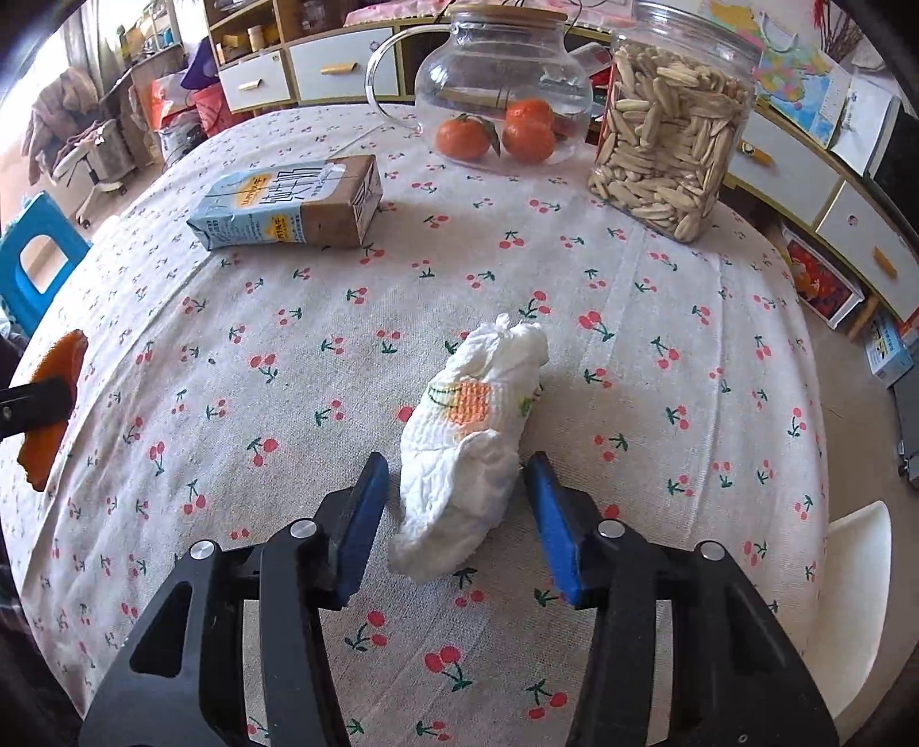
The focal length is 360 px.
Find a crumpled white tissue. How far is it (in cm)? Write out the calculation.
Location: (477, 426)
Endpoints: (402, 433), (520, 464)
Size in the image = sqrt((520 - 402)^2 + (464 - 433)^2) = 122 px
Real size ≈ 3.8 cm
Depth = focal length * real size / size in the image = 360 * 3.8 / 122 = 11.2 cm
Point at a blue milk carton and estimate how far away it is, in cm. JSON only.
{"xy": [288, 204], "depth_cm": 15.8}
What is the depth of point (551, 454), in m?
0.127
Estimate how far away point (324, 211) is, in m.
0.159
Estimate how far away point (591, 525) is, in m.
0.079
